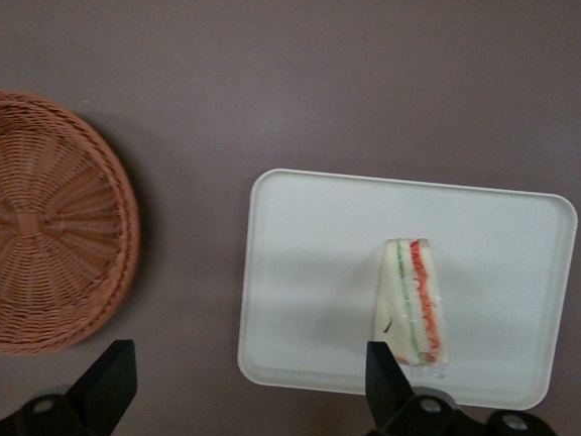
depth of point (317, 100)
[cm]
Approximately 45.5 cm.

depth of the tray at (311, 277)
[cm]
Approximately 47.6 cm.

depth of the table at (251, 388)
[cm]
Approximately 49.3 cm.

depth of point (208, 223)
[cm]
Approximately 47.2 cm.

depth of point (559, 401)
[cm]
Approximately 48.6 cm.

depth of point (385, 164)
[cm]
Approximately 46.1 cm.

